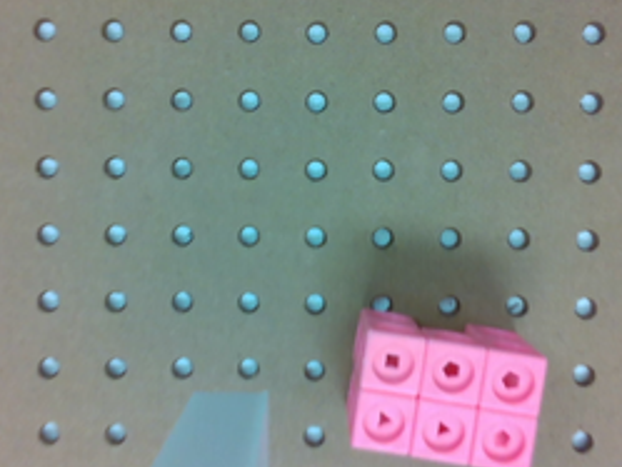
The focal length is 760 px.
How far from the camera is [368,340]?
0.794 ft

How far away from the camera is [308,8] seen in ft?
0.895

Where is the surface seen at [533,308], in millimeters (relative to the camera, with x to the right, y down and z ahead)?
(80, 27, 280)

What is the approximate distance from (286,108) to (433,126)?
2.10 inches

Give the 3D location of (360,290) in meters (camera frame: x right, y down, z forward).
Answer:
(0.018, 0.021, 0.279)

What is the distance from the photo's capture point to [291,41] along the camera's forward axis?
0.897ft

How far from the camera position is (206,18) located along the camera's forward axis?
0.273 metres

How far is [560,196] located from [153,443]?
0.567ft

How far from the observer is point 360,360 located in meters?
0.252

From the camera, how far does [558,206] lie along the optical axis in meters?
0.277

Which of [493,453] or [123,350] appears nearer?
[493,453]

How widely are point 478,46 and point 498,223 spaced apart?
6.4 centimetres

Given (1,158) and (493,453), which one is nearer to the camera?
(493,453)

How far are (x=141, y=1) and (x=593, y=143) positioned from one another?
0.555 ft

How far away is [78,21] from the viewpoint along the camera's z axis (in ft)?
0.896

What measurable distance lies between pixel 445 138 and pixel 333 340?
84 millimetres

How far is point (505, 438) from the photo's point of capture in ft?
0.817

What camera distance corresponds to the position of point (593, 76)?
0.900 feet

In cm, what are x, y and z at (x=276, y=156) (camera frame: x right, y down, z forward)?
(-1.3, -2.8, 27.6)

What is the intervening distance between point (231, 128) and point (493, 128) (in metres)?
0.094
